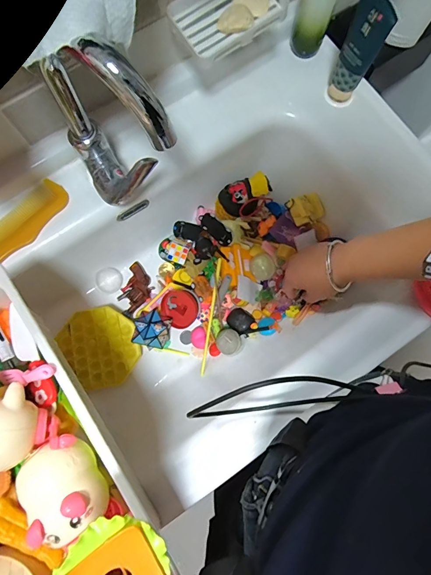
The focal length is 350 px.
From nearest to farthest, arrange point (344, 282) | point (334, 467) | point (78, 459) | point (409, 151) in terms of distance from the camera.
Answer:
point (334, 467), point (78, 459), point (344, 282), point (409, 151)

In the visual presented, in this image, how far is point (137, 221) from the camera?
1.998 feet

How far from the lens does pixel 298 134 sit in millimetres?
531

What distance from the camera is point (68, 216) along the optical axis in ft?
1.583

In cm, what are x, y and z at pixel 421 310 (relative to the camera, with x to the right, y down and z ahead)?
(27.2, 3.1, 46.2)

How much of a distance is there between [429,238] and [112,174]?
0.367 metres

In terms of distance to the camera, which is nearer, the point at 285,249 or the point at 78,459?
the point at 78,459

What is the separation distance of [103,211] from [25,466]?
1.075ft

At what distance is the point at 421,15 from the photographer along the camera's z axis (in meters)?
0.538

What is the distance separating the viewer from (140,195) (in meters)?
0.515

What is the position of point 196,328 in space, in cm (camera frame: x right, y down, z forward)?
(-3.2, 6.8, 59.0)

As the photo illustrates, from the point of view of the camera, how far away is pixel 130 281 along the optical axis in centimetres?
59.3

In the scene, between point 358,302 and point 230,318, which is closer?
point 358,302

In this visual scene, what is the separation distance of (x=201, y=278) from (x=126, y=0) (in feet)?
1.243

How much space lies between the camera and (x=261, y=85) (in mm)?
522

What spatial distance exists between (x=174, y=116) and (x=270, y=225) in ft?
0.744

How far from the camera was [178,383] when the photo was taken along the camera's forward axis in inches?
21.90

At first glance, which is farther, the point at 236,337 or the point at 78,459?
the point at 236,337

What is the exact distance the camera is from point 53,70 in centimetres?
31.4

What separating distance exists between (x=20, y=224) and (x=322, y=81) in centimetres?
49.1

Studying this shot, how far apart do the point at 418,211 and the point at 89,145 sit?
460 mm

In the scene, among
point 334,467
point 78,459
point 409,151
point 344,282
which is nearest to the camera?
point 334,467

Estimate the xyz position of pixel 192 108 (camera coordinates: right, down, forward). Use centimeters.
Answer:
(-3.5, -27.4, 53.6)
